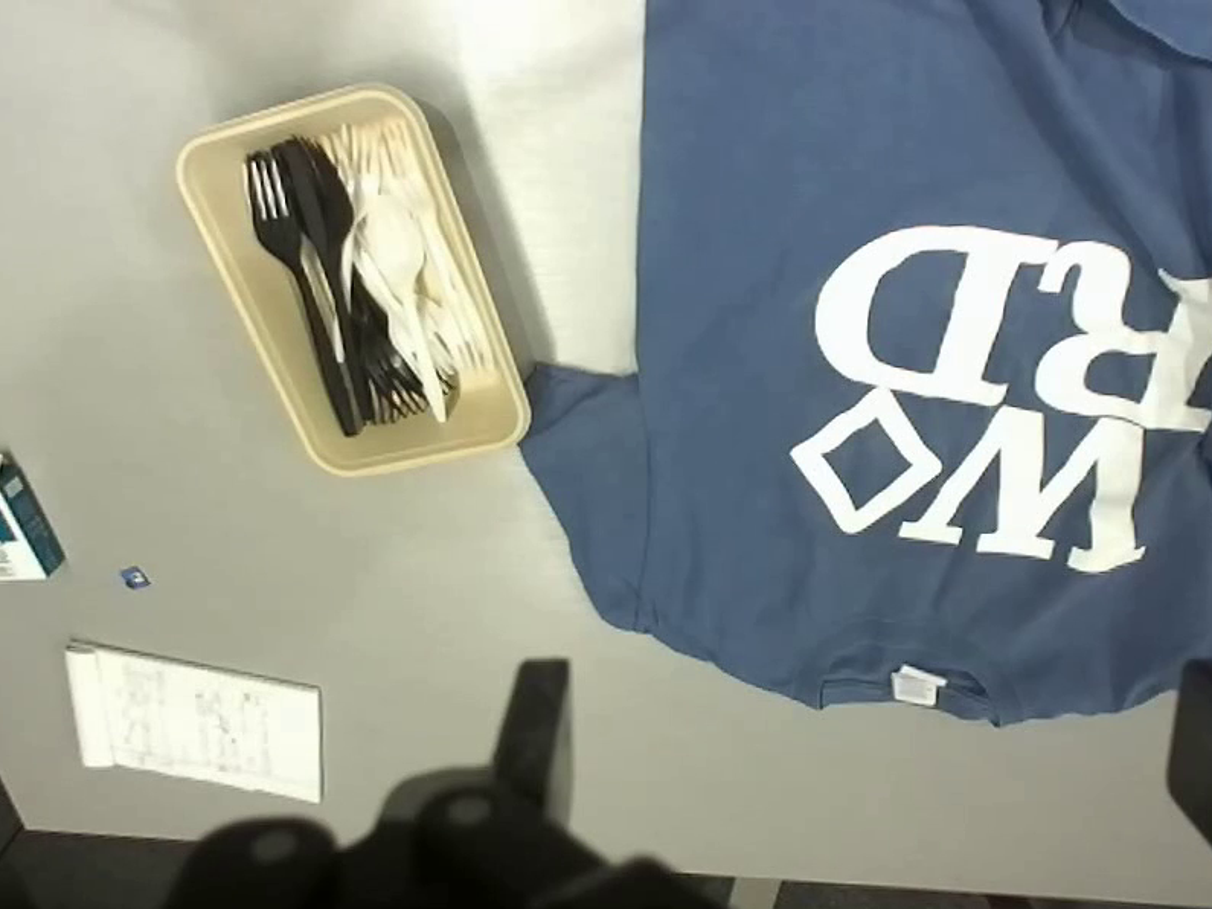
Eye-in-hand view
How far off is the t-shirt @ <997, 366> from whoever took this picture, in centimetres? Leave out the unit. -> 68.3
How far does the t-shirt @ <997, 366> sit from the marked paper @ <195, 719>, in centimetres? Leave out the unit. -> 70.2
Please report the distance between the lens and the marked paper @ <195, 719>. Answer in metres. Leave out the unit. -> 0.948
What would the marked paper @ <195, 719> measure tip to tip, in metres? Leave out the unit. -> 0.217
